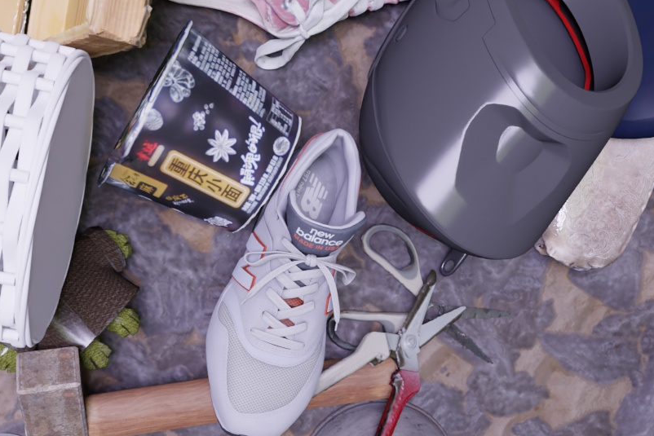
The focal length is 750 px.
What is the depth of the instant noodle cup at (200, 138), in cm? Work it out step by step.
Edges: (192, 23), (101, 182)
True span: about 13.8 cm
Span in pixels = sqrt((192 - 101)^2 + (182 - 23)^2) = 183 px
Distance = focal length * true span / span in pixels = 750 * 13.8 / 183 = 56.6 cm
